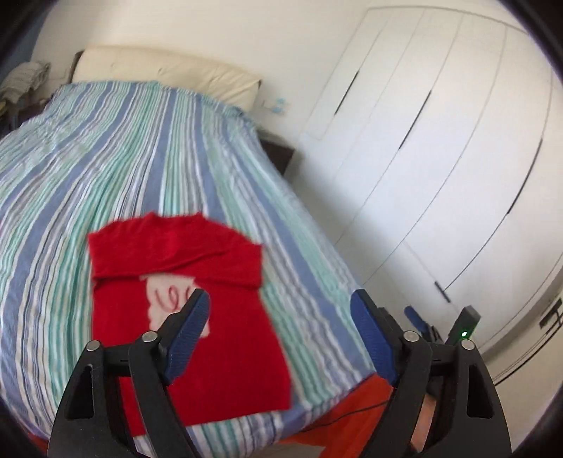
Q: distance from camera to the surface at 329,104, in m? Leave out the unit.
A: 1.724
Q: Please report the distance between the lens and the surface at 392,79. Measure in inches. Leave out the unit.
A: 43.7
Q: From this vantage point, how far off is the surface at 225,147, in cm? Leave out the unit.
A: 110.8
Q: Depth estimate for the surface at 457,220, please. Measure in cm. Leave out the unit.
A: 79.9
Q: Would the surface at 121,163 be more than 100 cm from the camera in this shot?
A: no
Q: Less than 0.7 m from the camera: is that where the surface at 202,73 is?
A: no
